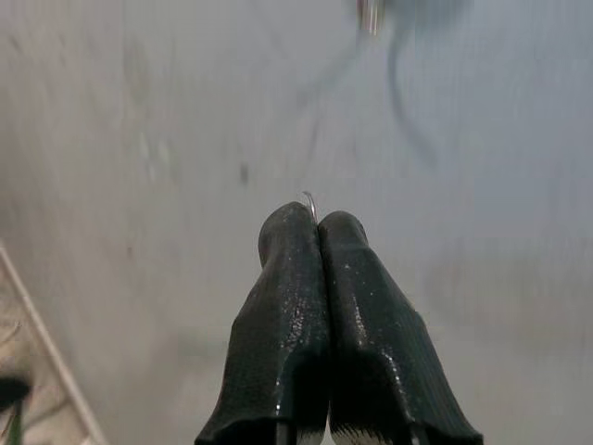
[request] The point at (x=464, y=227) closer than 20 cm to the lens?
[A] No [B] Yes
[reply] B
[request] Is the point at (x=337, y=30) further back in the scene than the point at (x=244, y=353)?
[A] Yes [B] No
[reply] A
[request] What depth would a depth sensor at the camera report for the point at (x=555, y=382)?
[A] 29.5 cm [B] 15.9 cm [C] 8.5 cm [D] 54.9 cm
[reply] B
